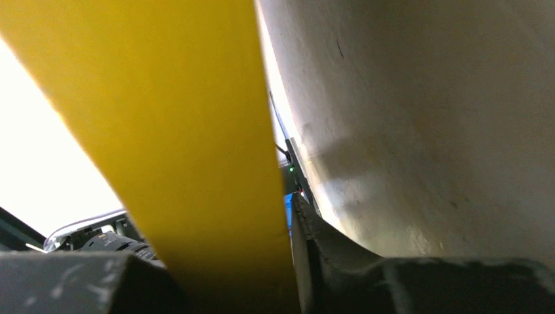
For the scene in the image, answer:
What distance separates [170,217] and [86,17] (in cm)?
3.5

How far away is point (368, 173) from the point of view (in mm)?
123

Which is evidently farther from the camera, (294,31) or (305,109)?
(305,109)

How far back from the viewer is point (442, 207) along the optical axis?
0.069 metres

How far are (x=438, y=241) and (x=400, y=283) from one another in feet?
0.179

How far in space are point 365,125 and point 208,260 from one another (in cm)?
7.5

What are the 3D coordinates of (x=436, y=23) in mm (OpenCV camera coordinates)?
(28, -24, 49)

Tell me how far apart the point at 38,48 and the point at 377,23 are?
6.8 centimetres

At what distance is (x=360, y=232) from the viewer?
0.183 meters

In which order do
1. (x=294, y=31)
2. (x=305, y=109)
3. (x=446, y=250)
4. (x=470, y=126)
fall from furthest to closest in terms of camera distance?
(x=305, y=109)
(x=294, y=31)
(x=446, y=250)
(x=470, y=126)

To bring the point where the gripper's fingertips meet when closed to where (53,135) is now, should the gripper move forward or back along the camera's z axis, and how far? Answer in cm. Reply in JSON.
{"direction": "forward", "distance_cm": 58.0}

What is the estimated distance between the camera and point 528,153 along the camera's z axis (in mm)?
40

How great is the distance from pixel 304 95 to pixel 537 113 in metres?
0.203

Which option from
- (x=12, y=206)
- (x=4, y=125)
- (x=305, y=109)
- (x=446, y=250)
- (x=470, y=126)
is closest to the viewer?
(x=470, y=126)

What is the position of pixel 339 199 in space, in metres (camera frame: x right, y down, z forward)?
(0.050, 0.033, 0.229)

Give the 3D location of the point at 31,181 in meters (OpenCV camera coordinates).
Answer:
(-0.649, 0.060, 0.737)

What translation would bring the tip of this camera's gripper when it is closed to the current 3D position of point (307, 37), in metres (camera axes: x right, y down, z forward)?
(0.020, -0.087, 0.006)

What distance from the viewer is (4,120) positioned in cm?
67.2

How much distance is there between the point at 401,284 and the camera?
0.104 ft

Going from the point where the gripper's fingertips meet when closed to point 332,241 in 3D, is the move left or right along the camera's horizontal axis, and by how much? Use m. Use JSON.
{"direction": "right", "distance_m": 0.020}

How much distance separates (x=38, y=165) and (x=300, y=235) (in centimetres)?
90.2

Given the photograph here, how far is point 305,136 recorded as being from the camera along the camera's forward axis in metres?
0.324

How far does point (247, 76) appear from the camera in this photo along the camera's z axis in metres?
0.042

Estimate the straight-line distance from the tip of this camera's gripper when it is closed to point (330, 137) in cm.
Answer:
6.0

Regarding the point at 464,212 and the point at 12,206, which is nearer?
the point at 464,212

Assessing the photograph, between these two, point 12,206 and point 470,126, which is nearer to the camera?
point 470,126

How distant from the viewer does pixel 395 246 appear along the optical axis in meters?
0.118
